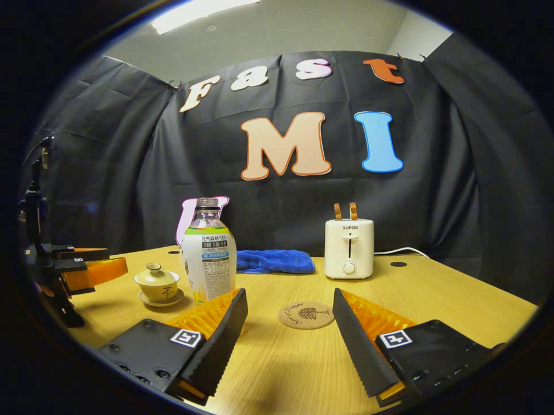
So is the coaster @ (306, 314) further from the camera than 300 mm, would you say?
no
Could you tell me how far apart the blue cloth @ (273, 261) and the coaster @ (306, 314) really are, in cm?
21 cm
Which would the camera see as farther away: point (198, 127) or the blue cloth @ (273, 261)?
point (198, 127)
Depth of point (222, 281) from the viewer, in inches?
6 in
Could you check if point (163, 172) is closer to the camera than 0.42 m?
no
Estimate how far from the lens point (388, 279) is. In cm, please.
29 cm
